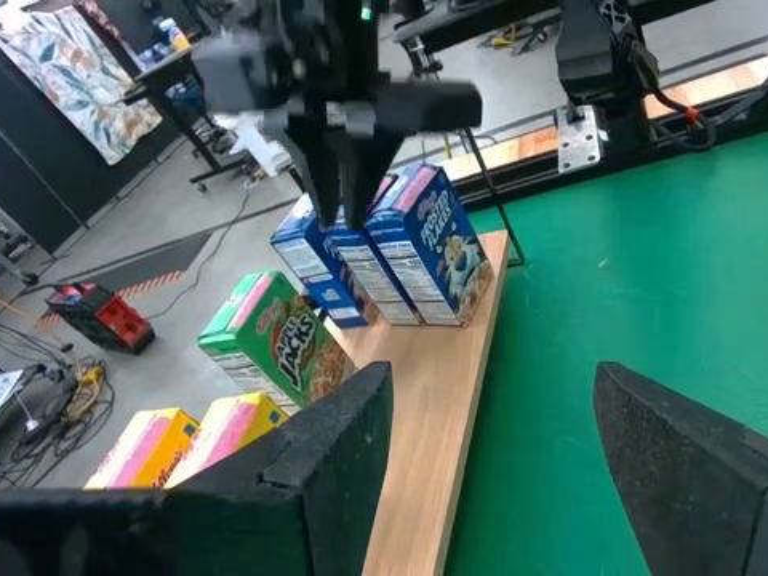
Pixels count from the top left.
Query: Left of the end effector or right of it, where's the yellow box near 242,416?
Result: left
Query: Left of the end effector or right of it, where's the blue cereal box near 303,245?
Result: left
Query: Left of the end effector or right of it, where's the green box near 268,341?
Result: left
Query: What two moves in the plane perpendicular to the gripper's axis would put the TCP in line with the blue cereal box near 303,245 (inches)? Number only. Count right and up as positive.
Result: -5.4, -2.4
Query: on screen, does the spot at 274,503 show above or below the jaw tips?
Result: below
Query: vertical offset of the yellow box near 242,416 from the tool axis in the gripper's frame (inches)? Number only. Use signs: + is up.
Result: -4.3
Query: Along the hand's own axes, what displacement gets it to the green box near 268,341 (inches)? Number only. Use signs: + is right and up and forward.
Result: -5.8, -4.4, 10.1
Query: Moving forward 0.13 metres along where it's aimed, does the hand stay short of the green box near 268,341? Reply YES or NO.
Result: YES
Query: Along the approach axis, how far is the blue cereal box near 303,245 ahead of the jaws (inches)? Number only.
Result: 13.5
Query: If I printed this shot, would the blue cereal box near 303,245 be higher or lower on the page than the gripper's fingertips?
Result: higher
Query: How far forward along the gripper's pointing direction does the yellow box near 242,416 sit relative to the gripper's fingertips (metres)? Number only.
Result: 0.151
